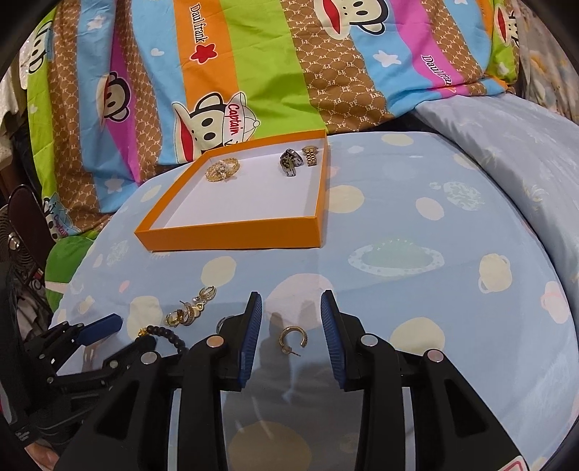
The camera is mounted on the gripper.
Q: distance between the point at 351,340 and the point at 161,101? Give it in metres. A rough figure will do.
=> 0.65 m
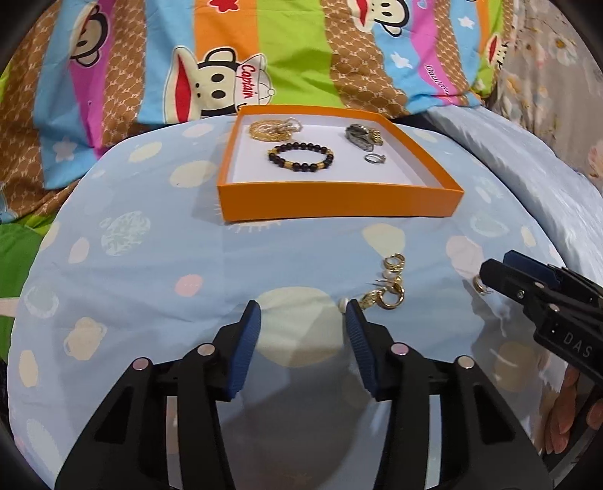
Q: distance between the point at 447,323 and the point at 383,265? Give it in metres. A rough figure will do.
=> 0.06 m
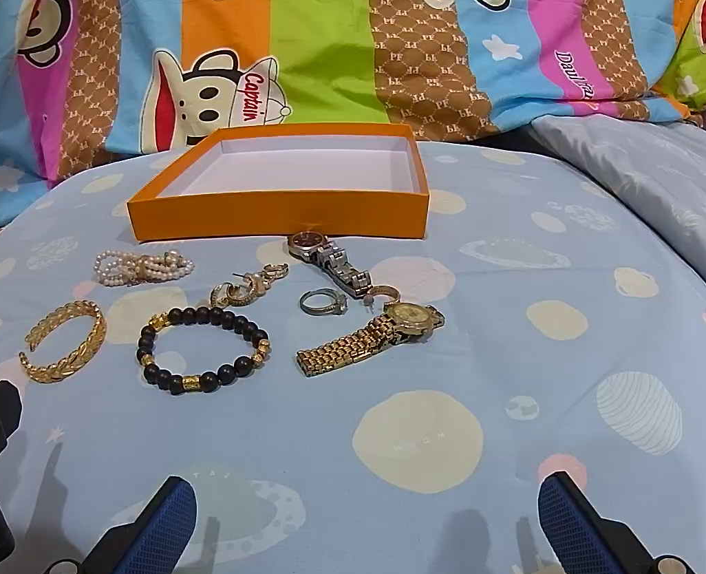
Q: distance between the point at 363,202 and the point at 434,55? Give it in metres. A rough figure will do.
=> 0.43 m
